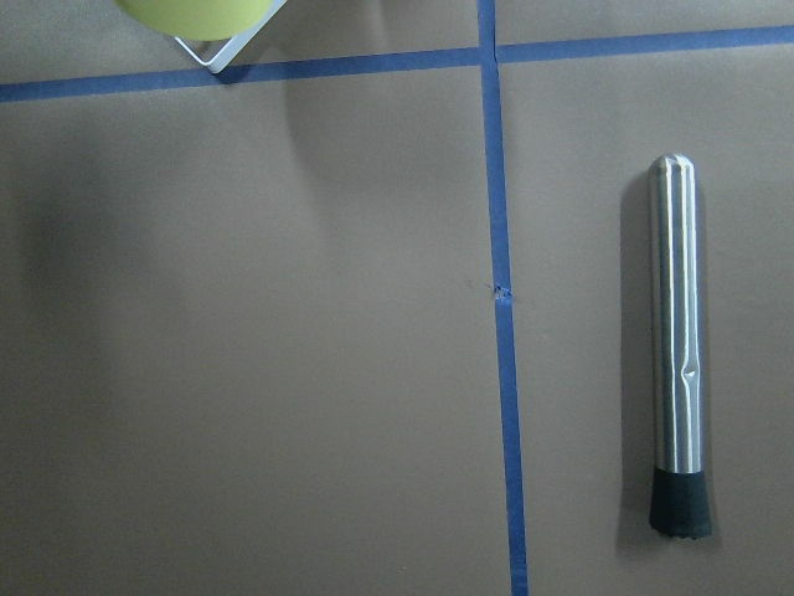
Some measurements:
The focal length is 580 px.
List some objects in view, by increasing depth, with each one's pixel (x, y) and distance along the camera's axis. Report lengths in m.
white plastic part: [231, 49], 0.317 m
silver metal muddler: [679, 499], 0.320 m

